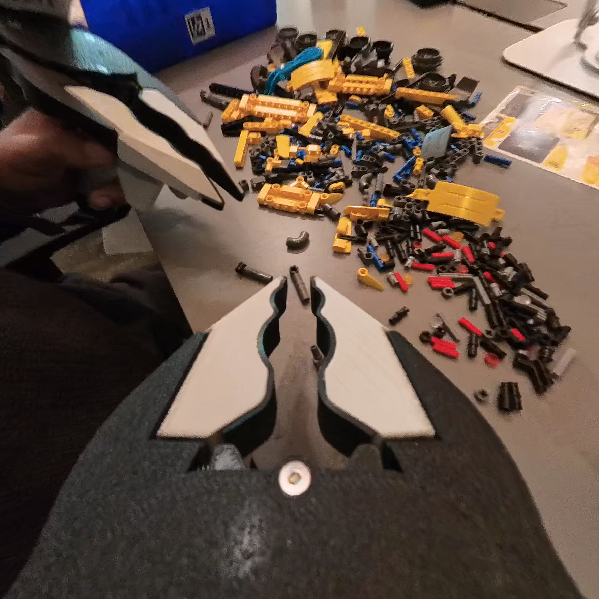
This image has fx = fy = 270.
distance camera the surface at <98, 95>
The image puts the surface at <98, 95> at a depth of 0.170 metres.
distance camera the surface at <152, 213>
The image puts the surface at <152, 213> at a depth of 0.266 metres.
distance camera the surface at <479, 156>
The image puts the surface at <479, 156> at a depth of 0.263 metres.
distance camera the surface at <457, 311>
The image puts the surface at <457, 311> at a depth of 0.195 metres.
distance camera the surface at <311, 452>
The image puts the surface at <311, 452> at a depth of 0.158 metres.
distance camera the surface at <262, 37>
The image puts the surface at <262, 37> at a depth of 0.443 metres.
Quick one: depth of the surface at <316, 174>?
Seen from the camera, the surface at <316, 174> lies at a depth of 0.270 metres.
